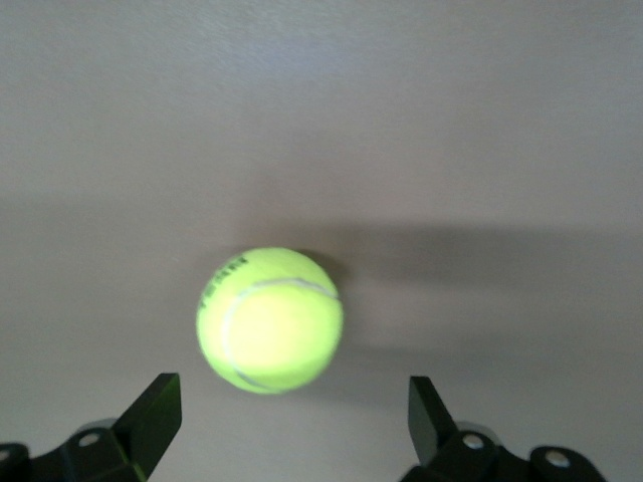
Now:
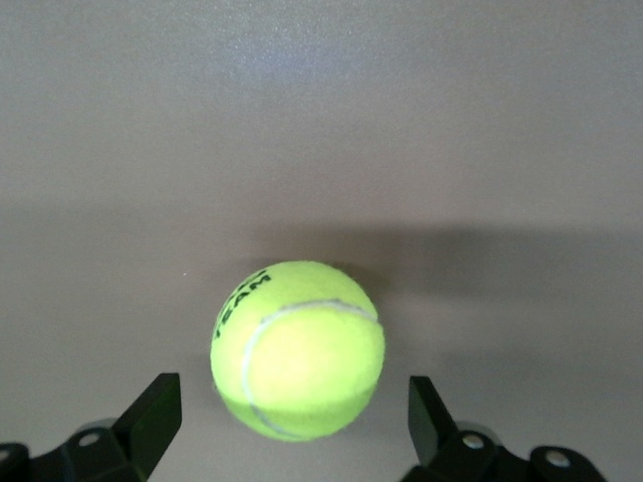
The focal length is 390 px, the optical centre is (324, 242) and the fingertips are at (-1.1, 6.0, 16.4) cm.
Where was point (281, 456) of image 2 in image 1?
[260, 417]
